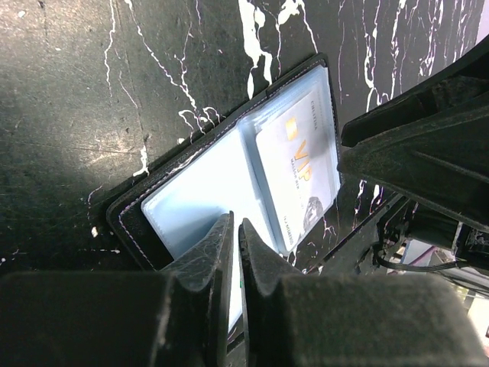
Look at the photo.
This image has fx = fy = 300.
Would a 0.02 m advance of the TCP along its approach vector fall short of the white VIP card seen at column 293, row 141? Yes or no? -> yes
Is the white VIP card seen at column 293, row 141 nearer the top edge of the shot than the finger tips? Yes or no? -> yes
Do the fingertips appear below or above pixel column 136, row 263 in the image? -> above
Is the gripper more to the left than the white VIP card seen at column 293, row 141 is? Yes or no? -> yes
